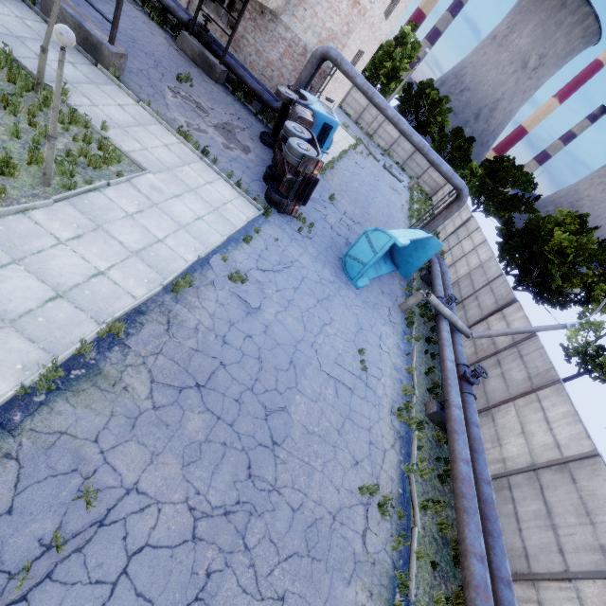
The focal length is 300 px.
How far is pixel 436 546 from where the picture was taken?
26.8ft

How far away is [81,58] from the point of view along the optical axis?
1111cm

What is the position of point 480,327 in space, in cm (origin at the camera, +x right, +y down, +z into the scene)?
(992, 135, 1692)

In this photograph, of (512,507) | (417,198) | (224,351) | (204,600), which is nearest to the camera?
(204,600)

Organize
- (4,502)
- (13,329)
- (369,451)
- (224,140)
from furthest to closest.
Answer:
(224,140) > (369,451) > (13,329) > (4,502)

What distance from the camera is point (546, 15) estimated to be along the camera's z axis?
249 feet

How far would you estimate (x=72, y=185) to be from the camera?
24.5 ft

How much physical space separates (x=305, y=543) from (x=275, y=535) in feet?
2.43

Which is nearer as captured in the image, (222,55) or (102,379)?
(102,379)

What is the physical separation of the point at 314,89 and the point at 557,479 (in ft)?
74.6

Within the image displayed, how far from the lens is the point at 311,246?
13.6 metres

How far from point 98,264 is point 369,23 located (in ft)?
71.9

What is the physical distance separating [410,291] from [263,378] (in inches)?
477

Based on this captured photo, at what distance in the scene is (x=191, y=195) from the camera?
10422 mm

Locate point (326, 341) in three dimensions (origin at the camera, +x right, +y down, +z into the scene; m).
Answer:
(0.79, 1.31, 10.34)

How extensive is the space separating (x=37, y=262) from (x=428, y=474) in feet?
37.2

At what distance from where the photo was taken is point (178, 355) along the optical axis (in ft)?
22.3

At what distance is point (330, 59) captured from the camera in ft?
54.5

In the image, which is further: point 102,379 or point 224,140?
point 224,140

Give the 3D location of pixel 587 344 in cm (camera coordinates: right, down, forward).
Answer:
(1714, 248, 1825)

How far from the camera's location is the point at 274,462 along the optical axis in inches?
266

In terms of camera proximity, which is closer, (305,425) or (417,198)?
(305,425)

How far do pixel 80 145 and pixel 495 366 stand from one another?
18.0m
